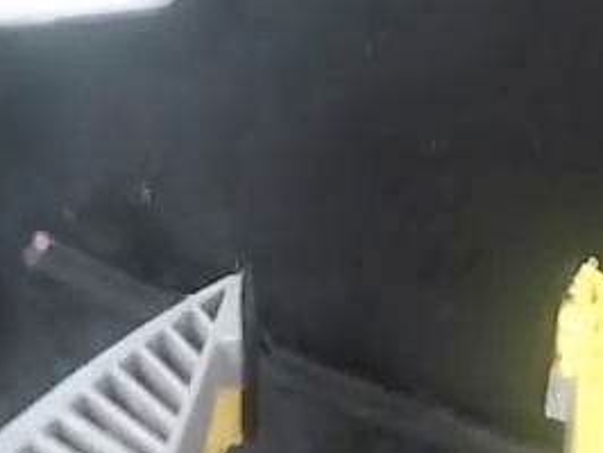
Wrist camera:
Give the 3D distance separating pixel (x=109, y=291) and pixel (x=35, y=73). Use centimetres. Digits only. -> 3.3
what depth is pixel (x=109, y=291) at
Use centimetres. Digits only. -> 15.3
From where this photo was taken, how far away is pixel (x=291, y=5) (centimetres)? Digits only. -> 15.1
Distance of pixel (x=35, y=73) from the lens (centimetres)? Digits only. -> 15.1
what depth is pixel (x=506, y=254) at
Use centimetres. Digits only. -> 15.3
